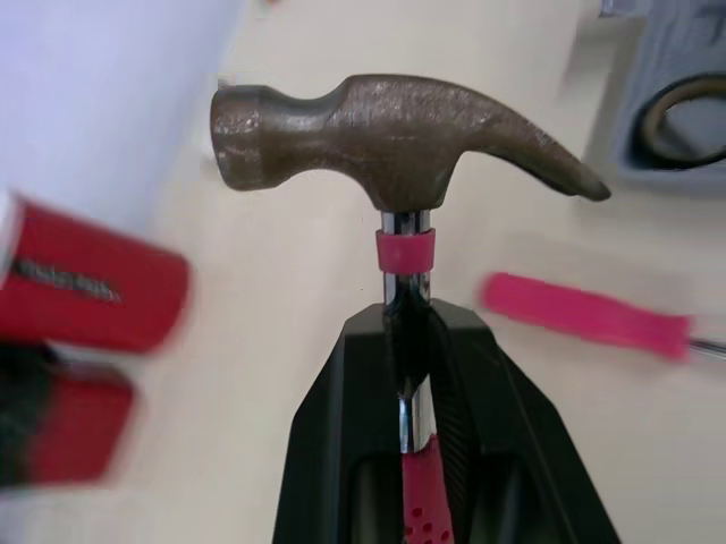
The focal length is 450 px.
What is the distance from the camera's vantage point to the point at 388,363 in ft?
0.241

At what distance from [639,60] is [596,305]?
0.113 metres

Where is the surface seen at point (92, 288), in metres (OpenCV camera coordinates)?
(-0.209, 0.011, 0.335)

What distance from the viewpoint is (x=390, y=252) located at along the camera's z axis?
91 mm

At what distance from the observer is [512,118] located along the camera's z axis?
78 mm

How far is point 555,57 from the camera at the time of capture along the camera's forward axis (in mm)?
237

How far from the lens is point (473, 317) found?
0.087m

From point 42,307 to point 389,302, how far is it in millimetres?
319

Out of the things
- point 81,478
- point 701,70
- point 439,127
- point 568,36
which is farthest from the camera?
point 81,478

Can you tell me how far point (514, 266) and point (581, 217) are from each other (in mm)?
36

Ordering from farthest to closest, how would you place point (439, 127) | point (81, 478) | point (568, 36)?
point (81, 478), point (568, 36), point (439, 127)

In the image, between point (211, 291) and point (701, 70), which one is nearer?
point (701, 70)

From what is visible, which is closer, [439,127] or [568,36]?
[439,127]

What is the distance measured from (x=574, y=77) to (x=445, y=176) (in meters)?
0.190

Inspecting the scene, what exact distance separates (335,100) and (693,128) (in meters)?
0.168

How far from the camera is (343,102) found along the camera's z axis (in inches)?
3.03

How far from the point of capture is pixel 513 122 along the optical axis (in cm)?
7.8

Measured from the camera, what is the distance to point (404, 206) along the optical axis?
0.084m

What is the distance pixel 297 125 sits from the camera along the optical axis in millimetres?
77

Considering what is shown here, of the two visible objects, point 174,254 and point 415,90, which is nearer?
point 415,90

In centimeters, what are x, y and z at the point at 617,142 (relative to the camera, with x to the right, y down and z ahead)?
(10.8, -5.7, 19.3)

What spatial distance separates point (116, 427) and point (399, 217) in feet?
1.346

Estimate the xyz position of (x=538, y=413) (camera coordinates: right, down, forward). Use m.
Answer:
(0.025, 0.020, 0.065)
